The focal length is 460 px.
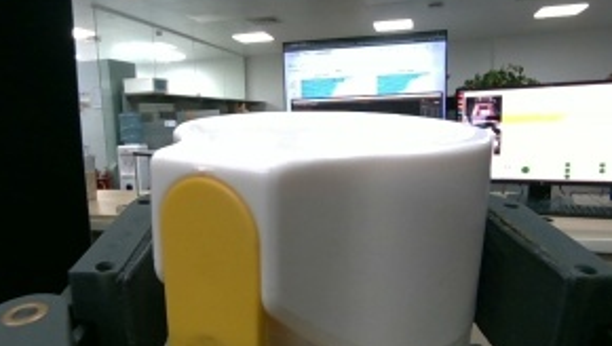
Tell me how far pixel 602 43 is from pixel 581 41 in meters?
0.196

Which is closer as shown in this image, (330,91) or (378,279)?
(378,279)

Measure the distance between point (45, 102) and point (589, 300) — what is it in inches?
51.97

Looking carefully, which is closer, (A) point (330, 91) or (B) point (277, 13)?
(A) point (330, 91)

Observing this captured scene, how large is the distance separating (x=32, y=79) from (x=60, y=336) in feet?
4.291

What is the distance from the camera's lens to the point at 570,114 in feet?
5.301

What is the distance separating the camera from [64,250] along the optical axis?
1.205 m

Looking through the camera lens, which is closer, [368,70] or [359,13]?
[368,70]

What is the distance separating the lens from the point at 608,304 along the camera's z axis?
7.0 cm

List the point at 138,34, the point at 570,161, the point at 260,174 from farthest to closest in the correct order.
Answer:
the point at 138,34 > the point at 570,161 > the point at 260,174

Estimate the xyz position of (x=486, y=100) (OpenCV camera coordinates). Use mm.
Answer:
(636, -257, 1678)

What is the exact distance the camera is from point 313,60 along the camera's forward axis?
4.020 m

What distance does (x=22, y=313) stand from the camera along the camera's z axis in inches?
2.57

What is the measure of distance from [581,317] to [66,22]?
1.313 meters

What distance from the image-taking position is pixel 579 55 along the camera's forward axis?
4.983 metres

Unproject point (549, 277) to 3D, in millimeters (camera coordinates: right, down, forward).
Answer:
(37, 16, 72)

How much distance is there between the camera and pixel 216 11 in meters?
4.838

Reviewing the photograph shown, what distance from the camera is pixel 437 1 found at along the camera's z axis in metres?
4.630

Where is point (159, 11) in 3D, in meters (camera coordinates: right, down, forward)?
(-1.527, -1.672, 4.708)

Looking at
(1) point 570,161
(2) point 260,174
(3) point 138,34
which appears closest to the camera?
(2) point 260,174

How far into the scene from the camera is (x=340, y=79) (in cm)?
398.2

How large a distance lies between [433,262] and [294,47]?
4138 millimetres
